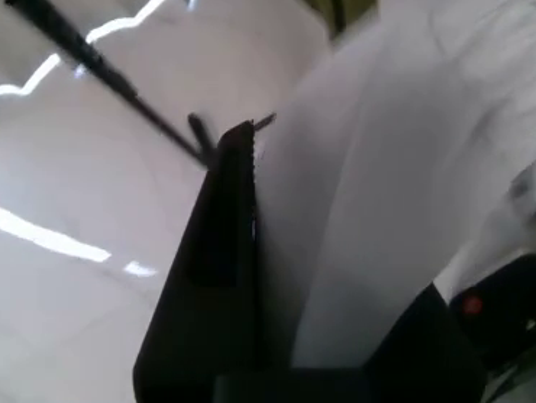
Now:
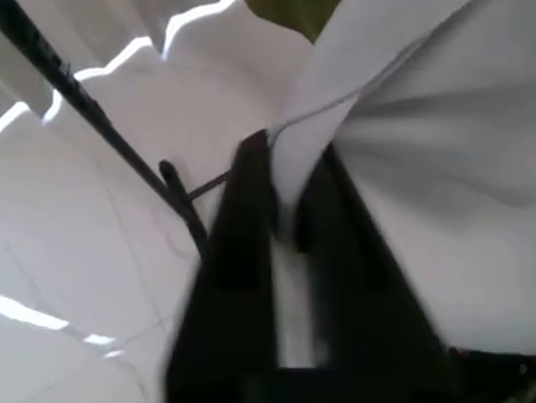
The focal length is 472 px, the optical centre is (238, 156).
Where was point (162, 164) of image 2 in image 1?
[190, 117]
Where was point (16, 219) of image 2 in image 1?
[56, 169]
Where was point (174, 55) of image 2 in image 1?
[201, 5]
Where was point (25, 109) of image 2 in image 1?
[58, 62]
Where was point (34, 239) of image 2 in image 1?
[73, 188]
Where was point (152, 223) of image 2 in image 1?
[182, 175]
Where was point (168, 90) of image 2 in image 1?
[195, 41]
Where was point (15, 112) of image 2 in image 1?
[49, 65]
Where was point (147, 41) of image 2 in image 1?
out of view
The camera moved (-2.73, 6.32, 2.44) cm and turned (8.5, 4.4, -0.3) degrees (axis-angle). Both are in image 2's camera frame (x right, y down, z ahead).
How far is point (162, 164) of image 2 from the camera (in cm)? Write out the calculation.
Same point in image 1: (190, 117)
Lens distortion: small
Without the rotation = (190, 117) rotated by (-8.5, -4.4, 0.3) degrees = (153, 187)
Parallax in y = 187 - 164 = 23 px
Pixels from centre = 187 - 156 = 31 px
Depth = (focal length * move down - pixels from centre * move ahead) / parallax = (472 * 6.32 - 31 * 2.44) / 23 = (2983.04 - 75.64) / 23 = 2907.4 / 23 = 126.4 cm
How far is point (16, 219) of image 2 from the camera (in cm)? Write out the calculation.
Same point in image 1: (56, 169)
Lens distortion: small
Without the rotation = (56, 169) rotated by (-8.5, -4.4, 0.3) degrees = (9, 240)
Parallax in y = 240 - 219 = 21 px
Pixels from centre = 240 - 156 = 84 px
Depth = (focal length * move down - pixels from centre * move ahead) / parallax = (472 * 6.32 - 84 * 2.44) / 21 = (2983.04 - 204.96) / 21 = 2778.08 / 21 = 132.3 cm
